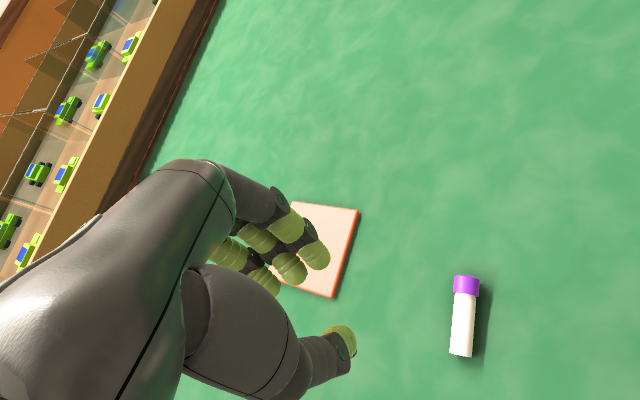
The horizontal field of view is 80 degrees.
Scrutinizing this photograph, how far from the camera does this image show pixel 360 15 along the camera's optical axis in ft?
2.120

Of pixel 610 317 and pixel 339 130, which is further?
pixel 339 130

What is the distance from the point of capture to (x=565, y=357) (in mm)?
325

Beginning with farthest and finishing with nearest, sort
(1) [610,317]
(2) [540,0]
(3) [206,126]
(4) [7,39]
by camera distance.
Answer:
(4) [7,39] → (3) [206,126] → (2) [540,0] → (1) [610,317]

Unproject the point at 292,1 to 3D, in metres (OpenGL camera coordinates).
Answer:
(-0.057, 0.411, -0.784)

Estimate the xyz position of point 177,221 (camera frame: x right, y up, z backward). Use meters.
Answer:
(-0.038, -0.006, -0.102)

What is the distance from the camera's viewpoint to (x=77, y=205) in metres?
0.782

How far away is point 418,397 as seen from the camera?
0.377 meters

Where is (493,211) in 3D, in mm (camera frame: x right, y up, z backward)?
(185, -12, -403)

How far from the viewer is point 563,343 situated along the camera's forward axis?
329mm

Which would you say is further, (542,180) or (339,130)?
(339,130)

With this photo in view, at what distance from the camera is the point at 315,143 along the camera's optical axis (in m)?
0.591

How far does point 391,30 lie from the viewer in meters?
0.591

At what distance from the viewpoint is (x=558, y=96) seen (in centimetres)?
41.0

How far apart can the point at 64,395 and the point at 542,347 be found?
37.8 cm

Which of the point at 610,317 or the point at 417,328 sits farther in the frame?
the point at 417,328

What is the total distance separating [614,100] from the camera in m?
0.378

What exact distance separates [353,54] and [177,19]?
1.735ft

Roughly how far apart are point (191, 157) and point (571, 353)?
0.694 m

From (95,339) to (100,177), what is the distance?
0.861m

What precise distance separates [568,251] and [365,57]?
403 millimetres

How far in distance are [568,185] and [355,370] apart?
0.294 meters

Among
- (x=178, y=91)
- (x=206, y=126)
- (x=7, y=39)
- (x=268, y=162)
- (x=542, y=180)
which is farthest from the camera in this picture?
(x=7, y=39)
